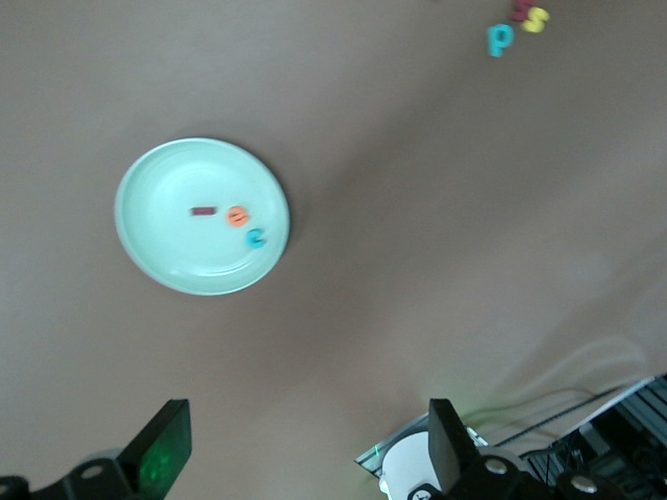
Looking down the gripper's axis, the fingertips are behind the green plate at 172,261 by 35 centimetres.
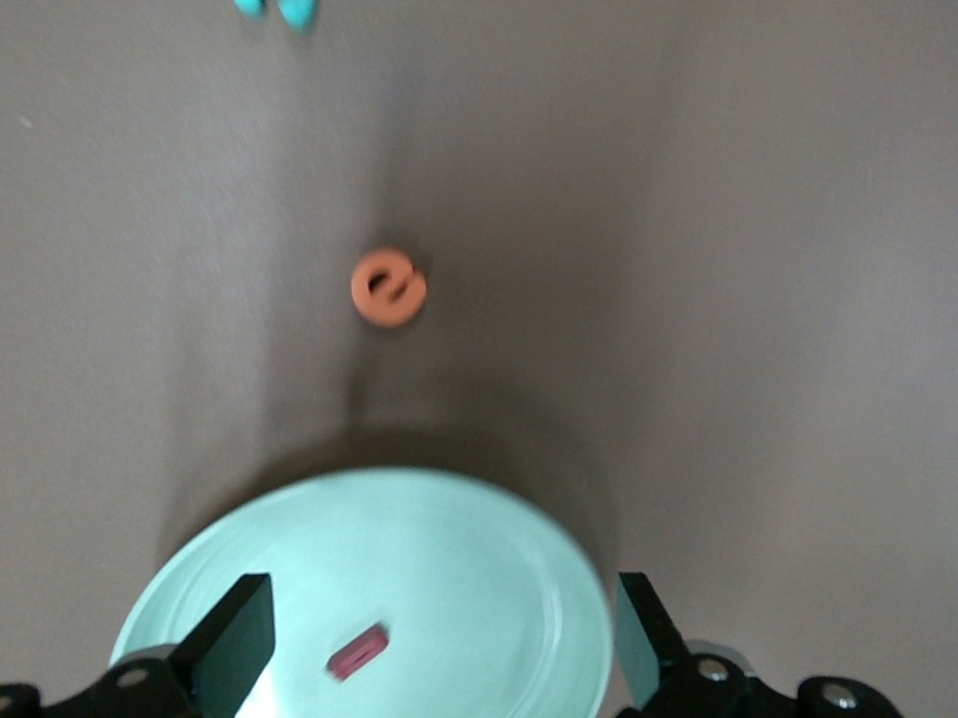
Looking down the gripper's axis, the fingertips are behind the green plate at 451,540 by 7 centimetres.
